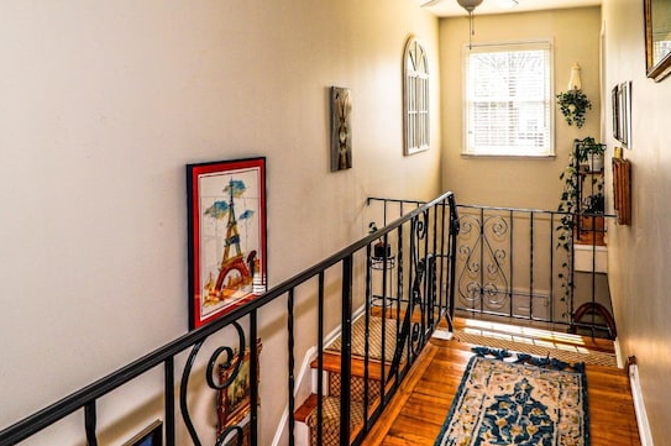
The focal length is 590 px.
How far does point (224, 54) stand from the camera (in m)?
2.88

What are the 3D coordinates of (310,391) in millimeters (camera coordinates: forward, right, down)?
(3989, -168, 1139)

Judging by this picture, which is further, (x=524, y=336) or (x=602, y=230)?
(x=602, y=230)

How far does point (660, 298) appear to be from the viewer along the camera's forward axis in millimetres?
2139

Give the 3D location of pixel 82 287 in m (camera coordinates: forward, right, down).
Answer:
(2.09, -0.91, 0.23)

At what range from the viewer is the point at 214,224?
2.80m

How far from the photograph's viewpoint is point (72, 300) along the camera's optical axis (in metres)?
2.05

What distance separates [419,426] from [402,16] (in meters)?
4.27

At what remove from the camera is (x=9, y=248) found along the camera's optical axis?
1.83m

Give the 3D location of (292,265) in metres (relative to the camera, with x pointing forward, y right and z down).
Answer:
(3.66, -0.27, 0.26)

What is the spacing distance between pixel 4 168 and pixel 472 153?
6262mm

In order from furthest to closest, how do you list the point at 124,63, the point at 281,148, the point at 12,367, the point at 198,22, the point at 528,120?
the point at 528,120 → the point at 281,148 → the point at 198,22 → the point at 124,63 → the point at 12,367

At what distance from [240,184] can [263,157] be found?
300mm

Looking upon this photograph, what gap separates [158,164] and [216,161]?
420 millimetres

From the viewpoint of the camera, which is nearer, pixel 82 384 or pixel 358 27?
pixel 82 384

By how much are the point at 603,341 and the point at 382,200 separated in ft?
6.64

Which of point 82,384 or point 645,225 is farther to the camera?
point 645,225

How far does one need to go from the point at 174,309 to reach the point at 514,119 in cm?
568

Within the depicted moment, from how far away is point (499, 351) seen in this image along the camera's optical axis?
350 cm

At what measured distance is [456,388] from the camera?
3.00 metres

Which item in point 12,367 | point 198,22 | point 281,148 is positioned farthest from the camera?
point 281,148

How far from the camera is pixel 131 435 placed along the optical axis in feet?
7.69

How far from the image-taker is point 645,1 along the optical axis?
2.40m
